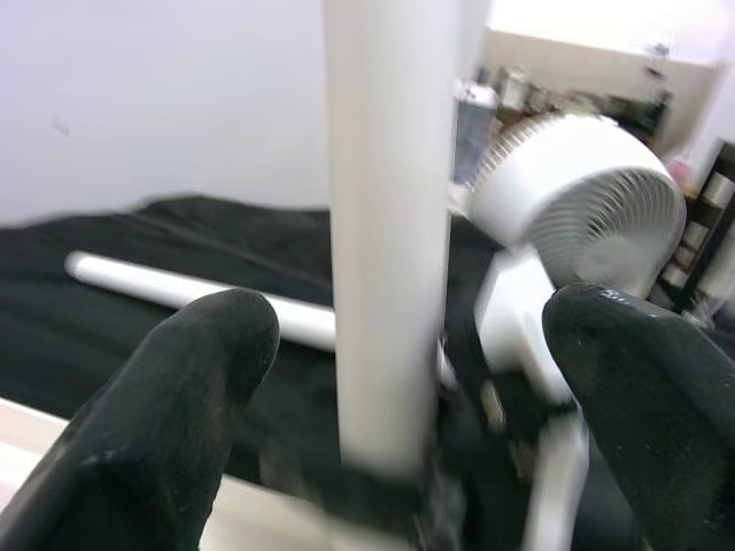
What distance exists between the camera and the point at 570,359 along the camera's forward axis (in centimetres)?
8.9

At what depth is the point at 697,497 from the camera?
2.45 inches

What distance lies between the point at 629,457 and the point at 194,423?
66mm

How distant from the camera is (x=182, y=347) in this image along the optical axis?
0.068 m

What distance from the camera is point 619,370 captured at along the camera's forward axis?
0.077m

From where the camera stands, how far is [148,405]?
0.198 ft

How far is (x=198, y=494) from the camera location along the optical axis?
2.61 inches

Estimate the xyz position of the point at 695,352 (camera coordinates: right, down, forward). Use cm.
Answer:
(4.7, 1.1, 6.7)

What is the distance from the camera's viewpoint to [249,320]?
8.7 cm

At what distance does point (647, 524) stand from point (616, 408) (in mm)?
17

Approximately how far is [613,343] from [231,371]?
63 mm

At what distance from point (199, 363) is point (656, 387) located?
67 millimetres

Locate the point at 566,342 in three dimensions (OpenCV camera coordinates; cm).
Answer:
(3.7, 1.2, 8.9)

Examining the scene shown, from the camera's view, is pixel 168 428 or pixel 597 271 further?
pixel 597 271

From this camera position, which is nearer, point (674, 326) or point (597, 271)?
point (674, 326)

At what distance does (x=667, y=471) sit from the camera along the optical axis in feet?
0.219

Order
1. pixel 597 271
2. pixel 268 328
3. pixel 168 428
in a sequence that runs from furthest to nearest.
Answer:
1. pixel 597 271
2. pixel 268 328
3. pixel 168 428

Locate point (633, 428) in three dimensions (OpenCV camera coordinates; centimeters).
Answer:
(4.1, 2.4, 7.3)

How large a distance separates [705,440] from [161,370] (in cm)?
7.3

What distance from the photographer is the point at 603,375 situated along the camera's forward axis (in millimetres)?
81

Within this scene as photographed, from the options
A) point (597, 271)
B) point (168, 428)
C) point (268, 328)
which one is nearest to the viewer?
point (168, 428)
